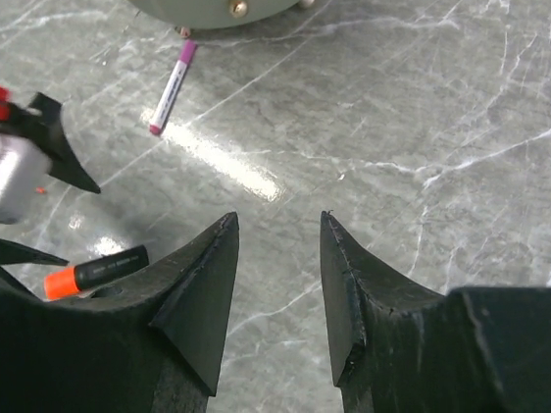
> What's the straight-line gap from fingertip to the pink-capped marker at (164, 106) in cm? Just the number.
34.1
